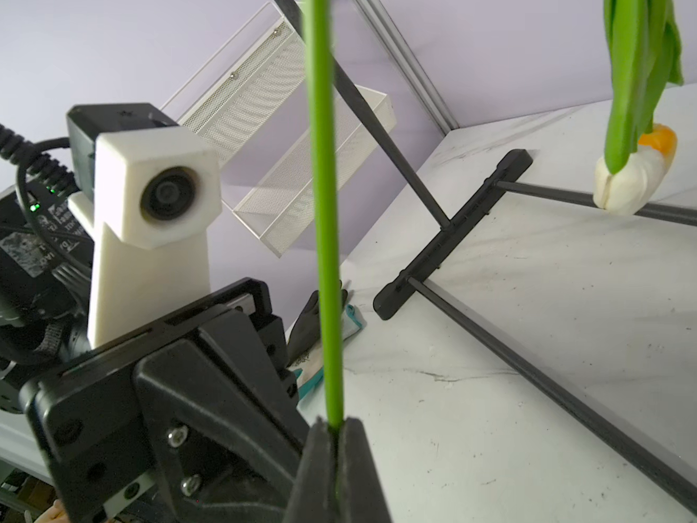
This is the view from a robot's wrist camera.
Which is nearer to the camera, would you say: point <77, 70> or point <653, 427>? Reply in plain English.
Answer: Closer: point <653, 427>
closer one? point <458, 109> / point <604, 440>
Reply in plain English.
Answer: Point <604, 440>, by the look of it.
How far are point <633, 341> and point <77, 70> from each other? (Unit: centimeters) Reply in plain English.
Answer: Close to 80.0 cm.
